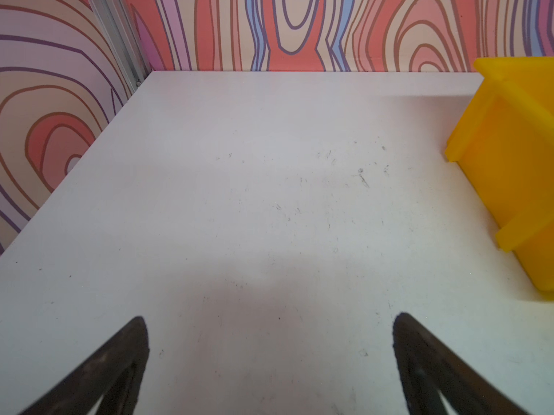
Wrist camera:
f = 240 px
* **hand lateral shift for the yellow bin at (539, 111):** right by 17cm
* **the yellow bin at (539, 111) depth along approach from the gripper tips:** 10cm
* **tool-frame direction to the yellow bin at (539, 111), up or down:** up
